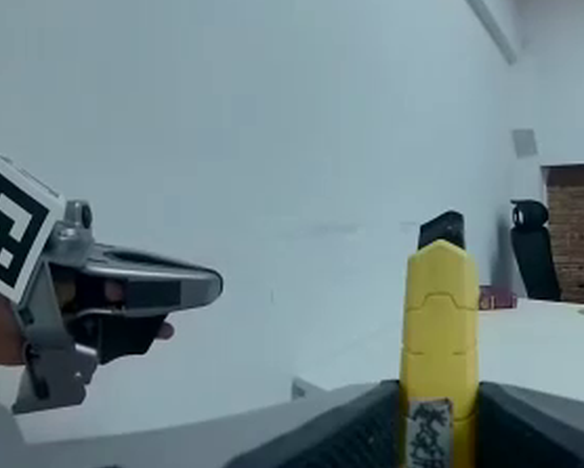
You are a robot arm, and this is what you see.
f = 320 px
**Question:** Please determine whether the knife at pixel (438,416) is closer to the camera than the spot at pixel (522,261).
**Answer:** Yes.

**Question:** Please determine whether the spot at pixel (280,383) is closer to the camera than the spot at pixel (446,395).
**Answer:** No.

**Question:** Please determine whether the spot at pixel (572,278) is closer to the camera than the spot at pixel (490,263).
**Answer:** No.

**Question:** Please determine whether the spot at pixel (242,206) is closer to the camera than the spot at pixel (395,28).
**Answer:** Yes.

